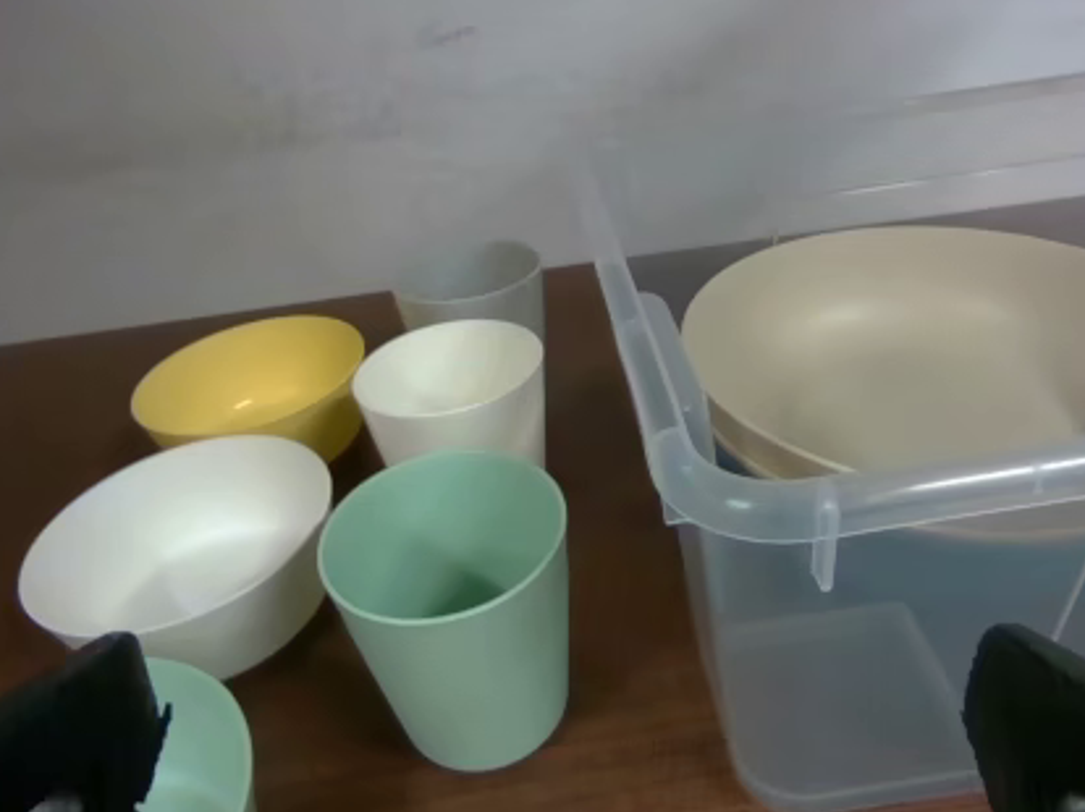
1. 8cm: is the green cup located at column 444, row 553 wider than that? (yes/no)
No.
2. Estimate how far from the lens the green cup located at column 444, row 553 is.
Around 30cm.
